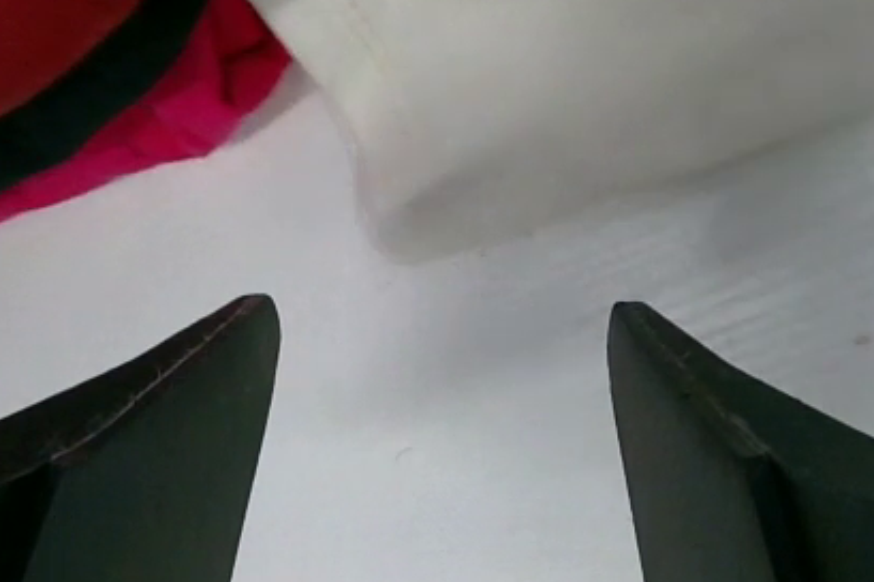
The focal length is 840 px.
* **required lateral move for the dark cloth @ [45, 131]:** left
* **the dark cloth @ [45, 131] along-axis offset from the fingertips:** 4 centimetres
